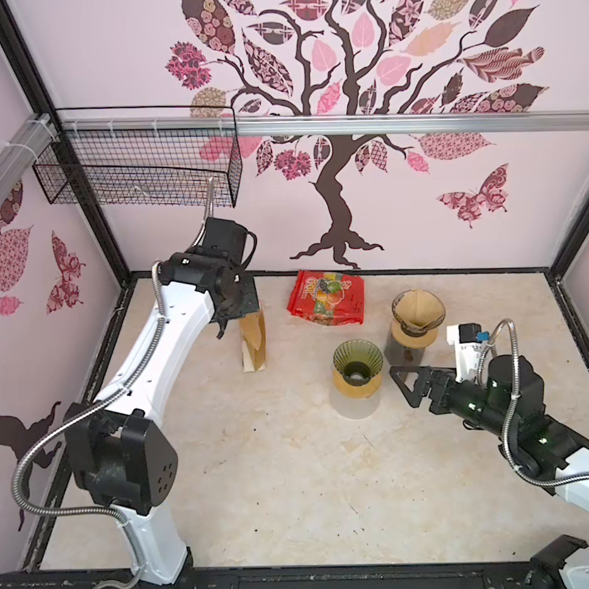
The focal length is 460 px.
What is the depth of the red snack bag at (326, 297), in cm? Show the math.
True span ≈ 18.6 cm
Endpoints: (288, 297), (363, 297)
Span in pixels = 363 − 288 = 75 px
Distance from the camera = focal length × true span ÷ span in pixels = 460 × 18.6 ÷ 75 = 114.1 cm
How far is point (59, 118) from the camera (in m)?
0.92
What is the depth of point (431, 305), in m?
0.96
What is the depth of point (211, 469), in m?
0.90
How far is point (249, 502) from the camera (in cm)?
85.8
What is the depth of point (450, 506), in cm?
85.1
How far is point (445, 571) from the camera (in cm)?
78.8
